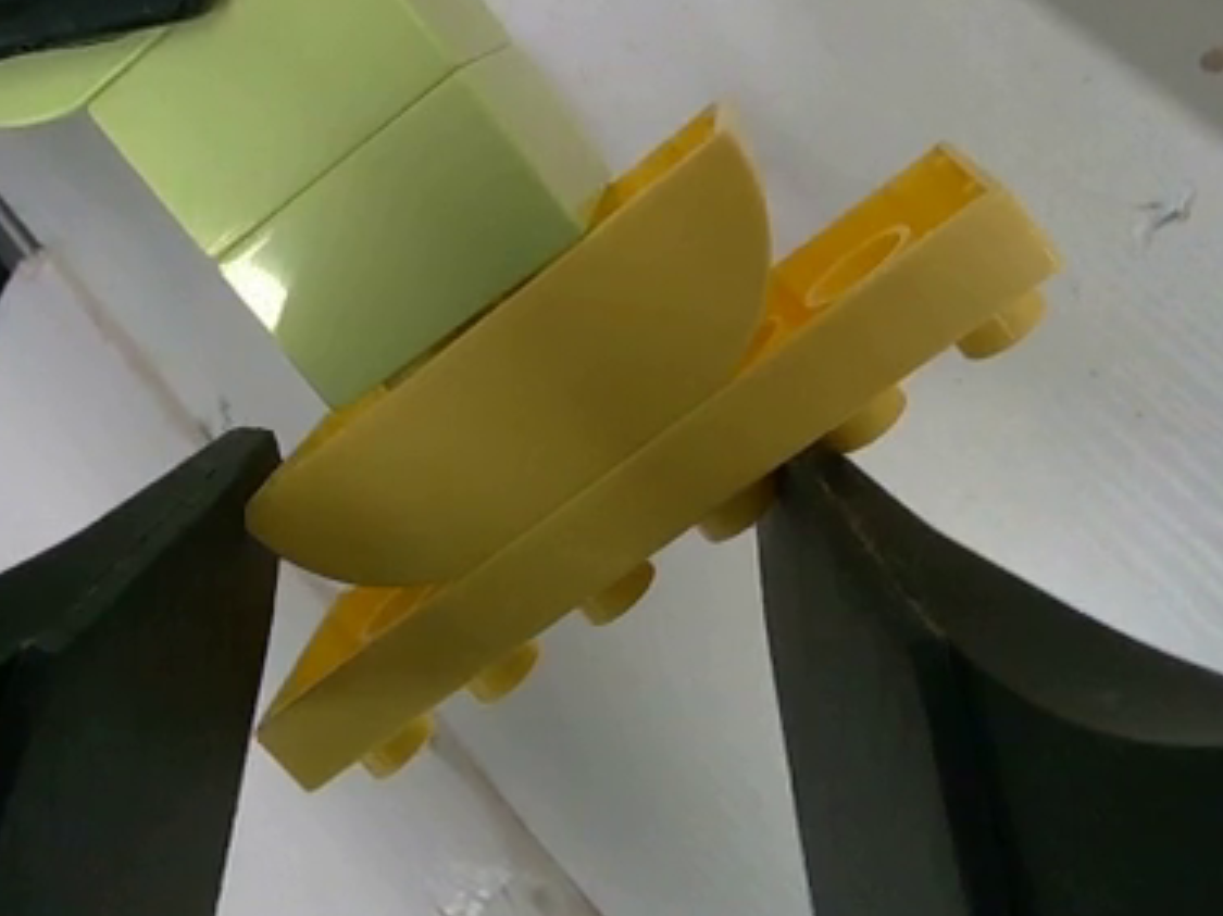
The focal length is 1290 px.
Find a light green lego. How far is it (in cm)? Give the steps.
Position in the image: (481, 184)
Opposite edges: (279, 339), (568, 116)
Span in pixels = sqrt((568 - 279)**2 + (339 - 116)**2) = 365 px
Physical span ~ 3.7 cm
Depth = focal length * physical span / span in pixels = 1290 * 3.7 / 365 = 13.1 cm
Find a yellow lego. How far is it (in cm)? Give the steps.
Position in the image: (627, 402)
Opposite edges: (518, 295), (681, 531)
Span in pixels = sqrt((681 - 518)**2 + (531 - 295)**2) = 287 px
Physical span ~ 2.8 cm
Depth = focal length * physical span / span in pixels = 1290 * 2.8 / 287 = 12.6 cm
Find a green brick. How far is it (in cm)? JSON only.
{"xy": [357, 11], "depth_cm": 11.8}
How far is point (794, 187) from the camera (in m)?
0.246
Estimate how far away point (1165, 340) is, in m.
0.216
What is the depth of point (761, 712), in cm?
25.2
